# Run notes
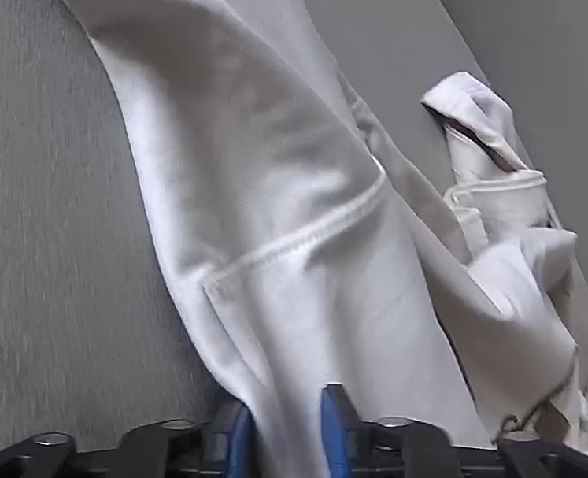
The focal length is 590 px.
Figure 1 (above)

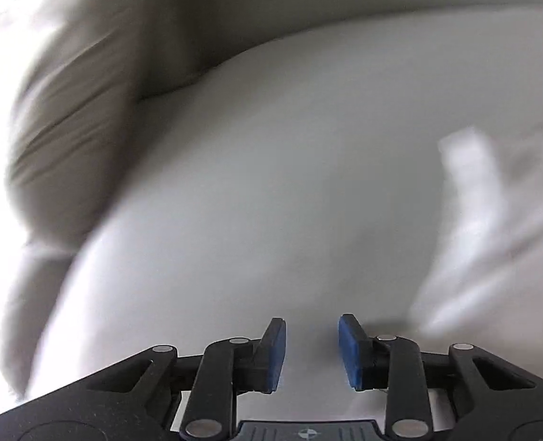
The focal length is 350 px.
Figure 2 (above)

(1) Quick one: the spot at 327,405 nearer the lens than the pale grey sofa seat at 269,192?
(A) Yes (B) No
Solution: A
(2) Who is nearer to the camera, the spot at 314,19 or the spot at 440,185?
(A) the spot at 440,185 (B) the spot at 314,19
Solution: A
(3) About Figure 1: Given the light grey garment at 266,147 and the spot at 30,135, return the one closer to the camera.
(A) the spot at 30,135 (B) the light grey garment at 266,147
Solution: A
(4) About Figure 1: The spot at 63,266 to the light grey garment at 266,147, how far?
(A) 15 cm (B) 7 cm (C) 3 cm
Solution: B
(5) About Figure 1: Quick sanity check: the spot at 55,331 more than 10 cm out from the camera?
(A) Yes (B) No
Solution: A
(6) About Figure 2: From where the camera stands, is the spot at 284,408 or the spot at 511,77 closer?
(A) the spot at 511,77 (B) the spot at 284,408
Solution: B
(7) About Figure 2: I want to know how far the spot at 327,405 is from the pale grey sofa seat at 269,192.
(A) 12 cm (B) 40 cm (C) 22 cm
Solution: A
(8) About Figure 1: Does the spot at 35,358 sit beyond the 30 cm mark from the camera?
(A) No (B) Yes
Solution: A
